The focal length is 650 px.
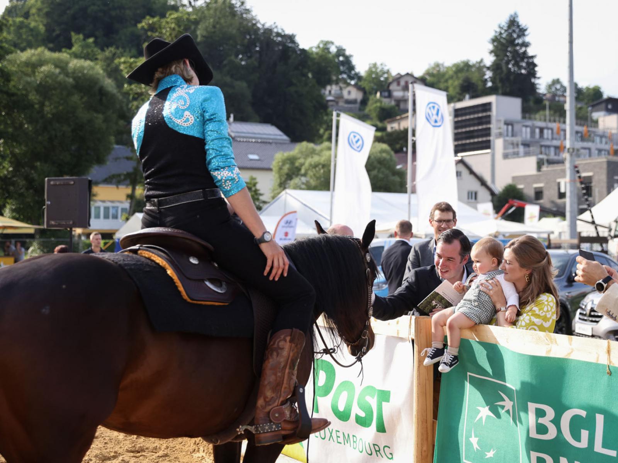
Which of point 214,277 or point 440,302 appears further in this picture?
point 440,302

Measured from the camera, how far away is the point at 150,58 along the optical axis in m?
3.30

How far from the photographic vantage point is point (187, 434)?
3150 mm

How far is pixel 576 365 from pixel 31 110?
38.4 m

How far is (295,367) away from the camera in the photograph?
10.7 ft

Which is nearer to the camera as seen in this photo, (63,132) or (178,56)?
(178,56)

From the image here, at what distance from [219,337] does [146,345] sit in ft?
1.31

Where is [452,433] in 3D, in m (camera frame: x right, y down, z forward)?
(0.89, 1.25, 4.04)

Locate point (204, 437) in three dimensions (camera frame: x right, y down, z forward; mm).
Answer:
(-525, 1040, 3301)

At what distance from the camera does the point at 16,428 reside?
8.04ft

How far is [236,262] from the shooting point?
10.5 feet

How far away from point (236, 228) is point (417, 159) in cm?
1241

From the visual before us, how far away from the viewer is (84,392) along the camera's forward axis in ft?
8.22

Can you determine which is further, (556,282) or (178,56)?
(556,282)

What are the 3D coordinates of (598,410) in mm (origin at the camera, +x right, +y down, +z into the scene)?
(1431, 885, 3234)

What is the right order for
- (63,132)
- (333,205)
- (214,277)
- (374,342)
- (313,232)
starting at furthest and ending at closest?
1. (63,132)
2. (313,232)
3. (333,205)
4. (374,342)
5. (214,277)

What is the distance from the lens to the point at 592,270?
3627 millimetres

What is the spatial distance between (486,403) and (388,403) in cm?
93

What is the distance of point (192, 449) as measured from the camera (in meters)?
5.88

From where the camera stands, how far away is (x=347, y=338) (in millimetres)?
3971

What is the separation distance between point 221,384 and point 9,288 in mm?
1060

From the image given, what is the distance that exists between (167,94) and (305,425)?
1.81 m

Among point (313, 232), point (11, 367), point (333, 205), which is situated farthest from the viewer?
point (313, 232)
